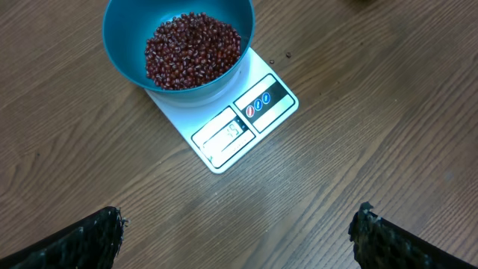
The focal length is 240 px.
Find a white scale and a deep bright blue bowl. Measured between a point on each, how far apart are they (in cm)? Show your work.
White scale: pixel (225, 120), depth ≈ 32.6 cm
Deep bright blue bowl: pixel (133, 19), depth ≈ 30.3 cm
Gap across the image ≈ 17.1 cm
Depth gap = 32.6 − 30.3 = 2.3 cm
Total distance = √(gap across the image² + depth gap²) = √(17.1² + 2.3²) = 17.3 cm
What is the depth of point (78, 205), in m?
0.33
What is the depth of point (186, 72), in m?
0.30
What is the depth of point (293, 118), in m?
0.35
